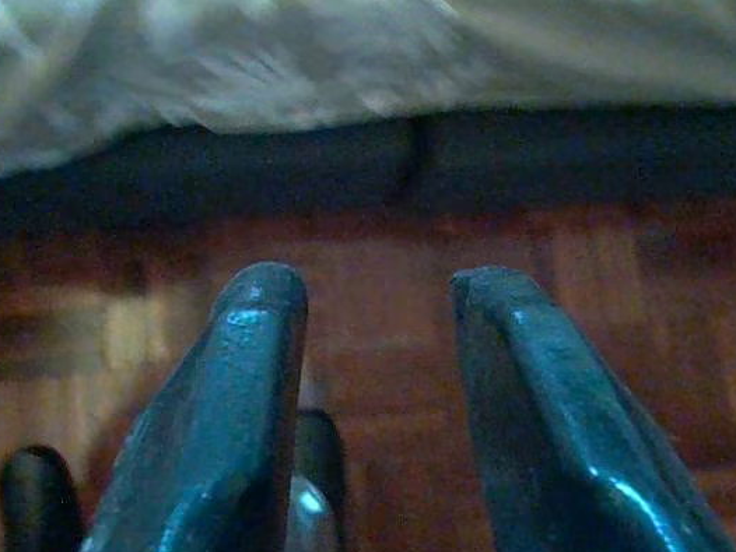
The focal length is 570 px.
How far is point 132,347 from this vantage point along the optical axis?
65.4 centimetres

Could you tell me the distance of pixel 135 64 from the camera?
0.953ft

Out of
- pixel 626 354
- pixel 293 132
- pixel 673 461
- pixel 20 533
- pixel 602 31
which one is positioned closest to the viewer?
pixel 673 461

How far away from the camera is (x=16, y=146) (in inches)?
13.73

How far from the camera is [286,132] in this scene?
41.1 centimetres

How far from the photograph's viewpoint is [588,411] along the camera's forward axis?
6.0 centimetres

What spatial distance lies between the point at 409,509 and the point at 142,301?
1.296 feet

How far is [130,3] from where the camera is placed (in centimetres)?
25.8

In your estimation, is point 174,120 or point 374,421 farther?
point 374,421

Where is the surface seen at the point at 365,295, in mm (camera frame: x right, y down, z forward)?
(-3, 23, 677)

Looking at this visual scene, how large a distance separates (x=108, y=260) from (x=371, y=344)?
32.7 centimetres

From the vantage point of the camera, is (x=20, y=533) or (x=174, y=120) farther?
(x=20, y=533)

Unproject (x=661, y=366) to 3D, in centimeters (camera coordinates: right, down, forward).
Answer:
(36.5, 11.3, 70.6)

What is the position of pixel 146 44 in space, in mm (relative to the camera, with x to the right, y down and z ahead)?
(-112, -117, 275)

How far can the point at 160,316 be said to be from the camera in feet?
2.16

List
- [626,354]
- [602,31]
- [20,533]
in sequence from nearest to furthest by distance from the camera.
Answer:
[602,31] → [20,533] → [626,354]

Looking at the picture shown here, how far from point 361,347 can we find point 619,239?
35.2cm

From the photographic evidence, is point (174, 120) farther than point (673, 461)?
Yes

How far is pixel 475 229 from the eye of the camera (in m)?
0.69

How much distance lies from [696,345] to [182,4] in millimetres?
708

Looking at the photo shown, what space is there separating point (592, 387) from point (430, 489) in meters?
0.65

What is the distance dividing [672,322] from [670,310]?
1.4 centimetres

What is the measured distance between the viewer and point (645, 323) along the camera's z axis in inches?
27.84
